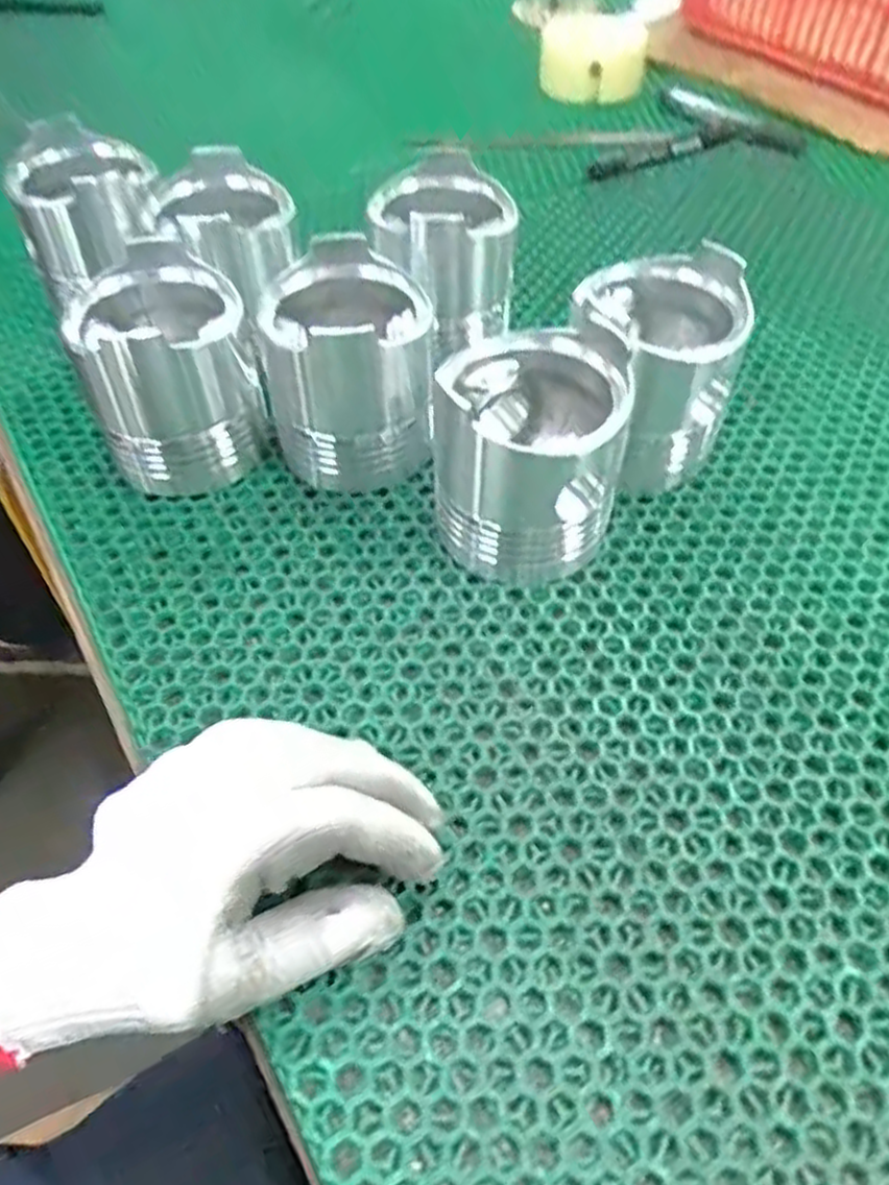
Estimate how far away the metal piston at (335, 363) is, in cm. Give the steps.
Edges: (349, 232), (349, 494)
True size ≈ 13.6 cm
Apparent size = 494 − 232 = 262 px
Focal length ≈ 810 px
Distance = focal length × true size / apparent size = 810 × 13.6 / 262 = 42.0 cm
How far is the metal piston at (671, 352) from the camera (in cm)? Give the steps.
Edges: (663, 254), (662, 493)
True size ≈ 12.2 cm
Apparent size = √((663 − 662)² + (493 − 254)²) = 239 px
Distance = focal length × true size / apparent size = 810 × 12.2 / 239 = 41.3 cm
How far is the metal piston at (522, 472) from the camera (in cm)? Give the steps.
Edges: (533, 330), (533, 586)
True size ≈ 12.0 cm
Apparent size = 586 − 330 = 256 px
Distance = focal length × true size / apparent size = 810 × 12.0 / 256 = 38.0 cm
